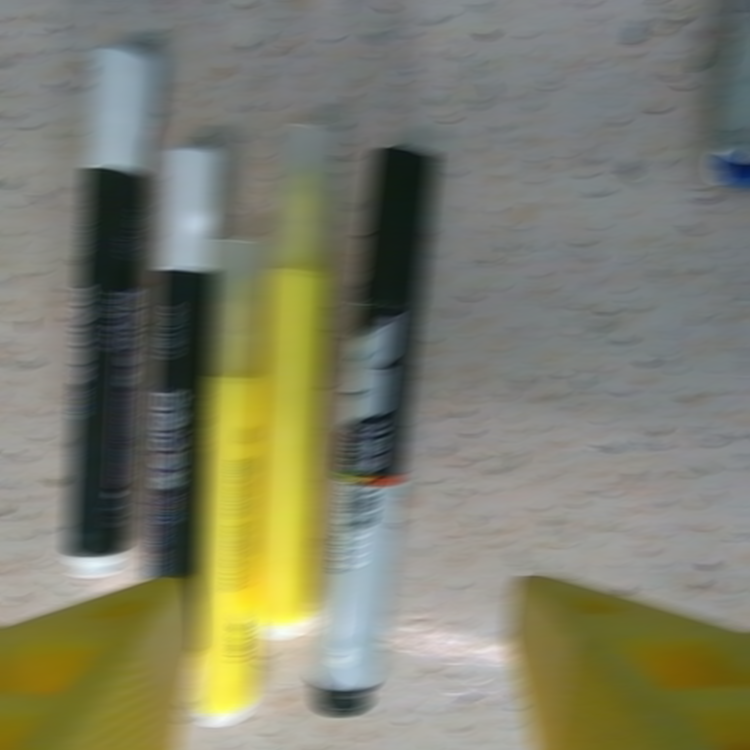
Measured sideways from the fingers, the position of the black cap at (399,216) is 1.2 centimeters right.
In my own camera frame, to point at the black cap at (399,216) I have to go up.
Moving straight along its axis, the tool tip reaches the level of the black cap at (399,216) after 8.2 centimeters.
